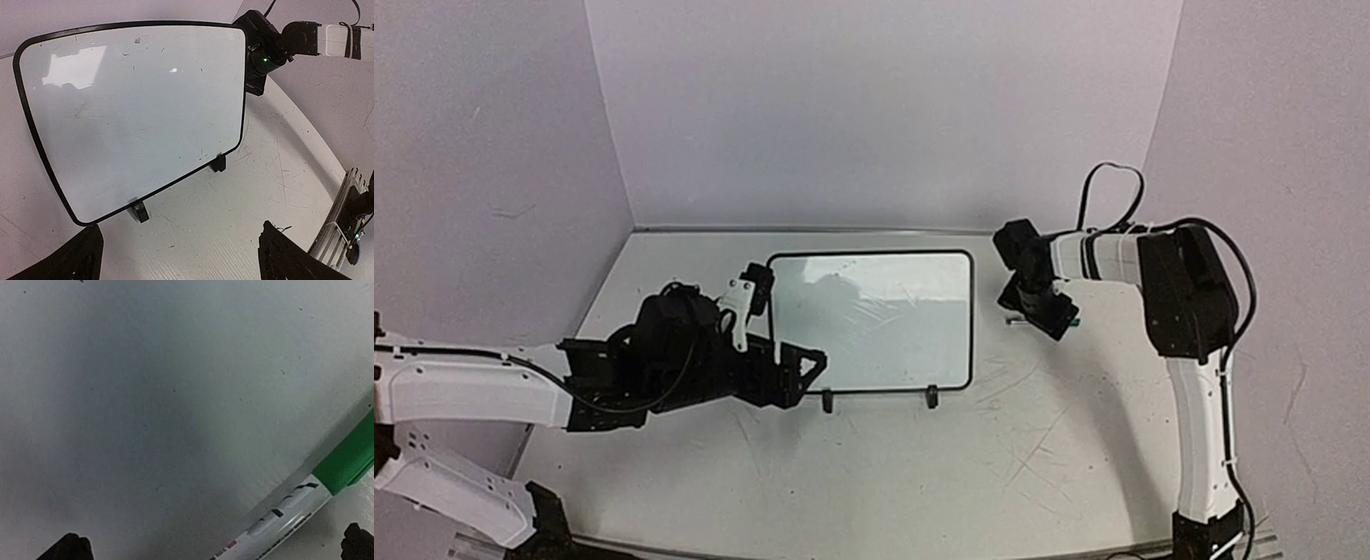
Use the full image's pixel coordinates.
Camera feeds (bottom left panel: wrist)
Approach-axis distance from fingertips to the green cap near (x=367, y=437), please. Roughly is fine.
17 mm.
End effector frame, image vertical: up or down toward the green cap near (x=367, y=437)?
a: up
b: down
a: up
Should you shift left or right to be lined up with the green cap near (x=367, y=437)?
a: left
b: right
b: right
